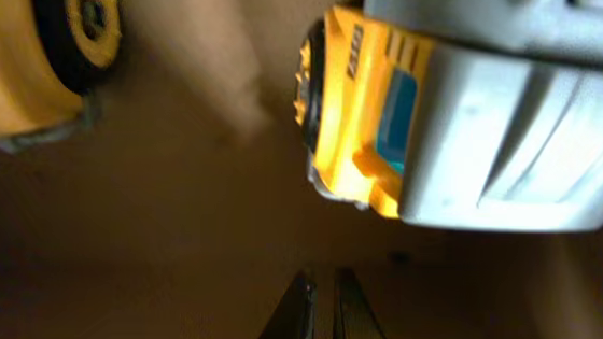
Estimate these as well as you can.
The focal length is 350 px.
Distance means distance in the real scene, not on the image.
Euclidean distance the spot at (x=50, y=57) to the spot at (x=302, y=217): 9.2 centimetres
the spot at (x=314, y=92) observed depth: 8.4 centimetres
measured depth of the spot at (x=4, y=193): 12.2 centimetres
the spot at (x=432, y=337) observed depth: 13.1 centimetres
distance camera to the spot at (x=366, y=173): 7.4 centimetres
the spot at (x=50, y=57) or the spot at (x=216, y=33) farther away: The spot at (x=216, y=33)
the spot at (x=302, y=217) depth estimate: 13.5 centimetres
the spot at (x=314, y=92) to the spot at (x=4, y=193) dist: 11.5 centimetres
